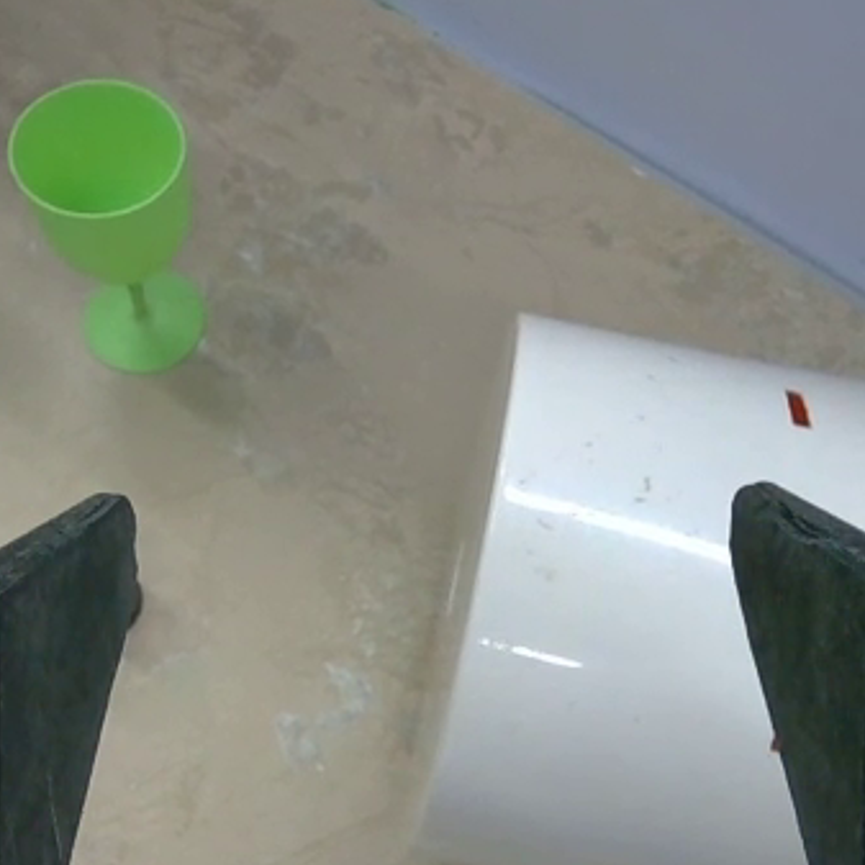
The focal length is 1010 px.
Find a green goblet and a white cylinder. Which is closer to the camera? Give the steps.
Green goblet: pixel (96, 150), depth ≈ 52.6 cm
White cylinder: pixel (609, 766), depth ≈ 32.6 cm
Comparison: 32.6 < 52.6
Closer to the camera: white cylinder
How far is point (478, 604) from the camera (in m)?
0.324
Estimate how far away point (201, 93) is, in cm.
72.2
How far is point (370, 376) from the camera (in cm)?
63.4
